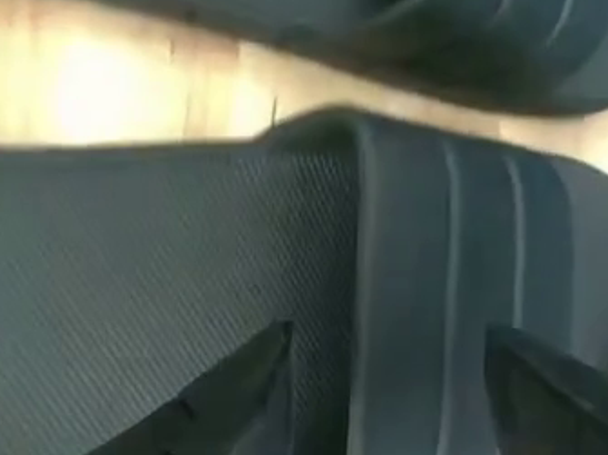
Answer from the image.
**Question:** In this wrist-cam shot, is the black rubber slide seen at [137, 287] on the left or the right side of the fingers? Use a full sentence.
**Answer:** To bring the tool in line with the black rubber slide seen at [137, 287], nudge it left.

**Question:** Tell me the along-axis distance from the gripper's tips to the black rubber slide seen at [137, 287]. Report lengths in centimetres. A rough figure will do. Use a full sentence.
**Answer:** The along-axis distance from the fingertips to the black rubber slide seen at [137, 287] works out to 2 centimeters.

